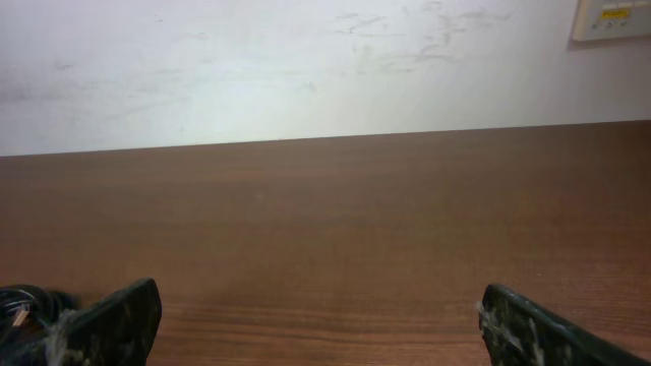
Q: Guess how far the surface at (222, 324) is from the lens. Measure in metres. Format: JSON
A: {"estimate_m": 0.291}
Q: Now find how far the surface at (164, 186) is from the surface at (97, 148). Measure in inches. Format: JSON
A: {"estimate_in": 11.2}
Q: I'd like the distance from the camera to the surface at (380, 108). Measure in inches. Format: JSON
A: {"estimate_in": 23.4}
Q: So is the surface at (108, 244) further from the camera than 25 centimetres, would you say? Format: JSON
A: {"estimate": true}
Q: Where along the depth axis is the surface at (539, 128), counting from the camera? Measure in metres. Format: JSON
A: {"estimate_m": 0.577}
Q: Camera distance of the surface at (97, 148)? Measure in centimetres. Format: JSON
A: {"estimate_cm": 68.7}
